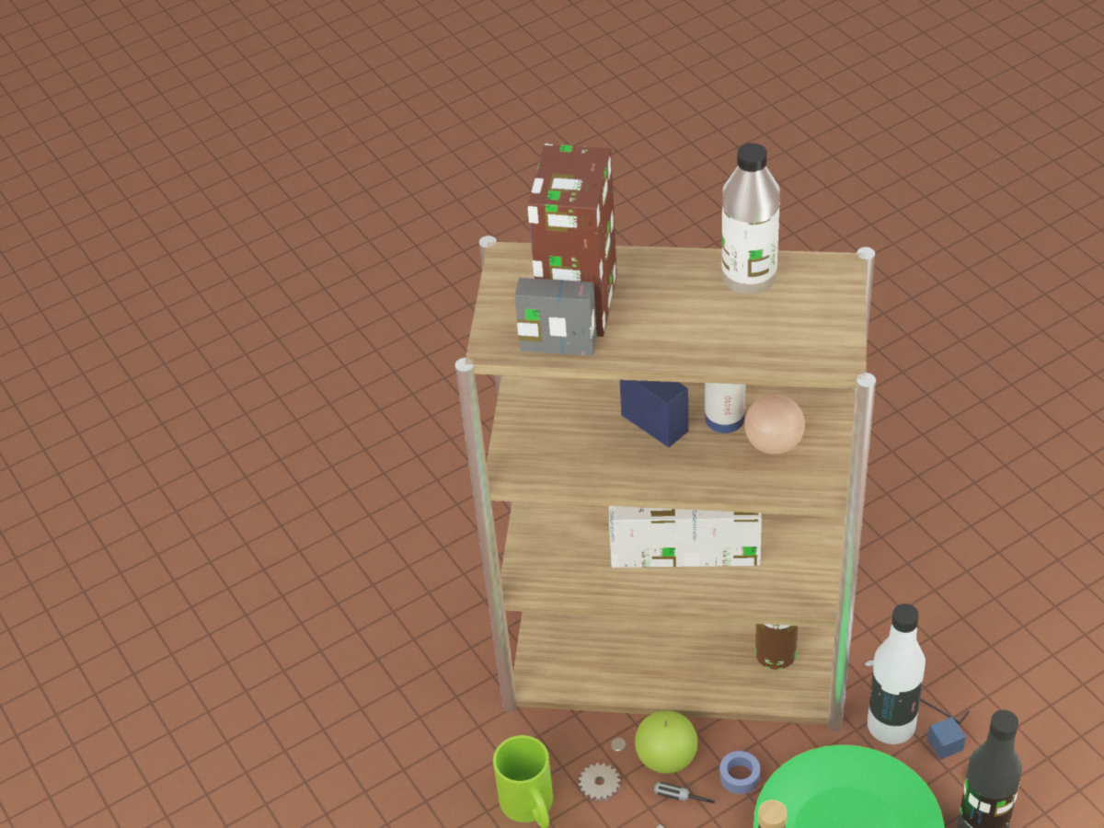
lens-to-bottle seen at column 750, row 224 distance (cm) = 196
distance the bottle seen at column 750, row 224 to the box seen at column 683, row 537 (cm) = 46
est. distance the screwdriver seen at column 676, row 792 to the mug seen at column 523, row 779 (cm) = 19
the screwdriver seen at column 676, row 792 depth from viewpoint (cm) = 234
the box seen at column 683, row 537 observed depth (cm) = 227
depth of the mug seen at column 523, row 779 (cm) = 238
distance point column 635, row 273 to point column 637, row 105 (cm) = 125
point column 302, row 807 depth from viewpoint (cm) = 238
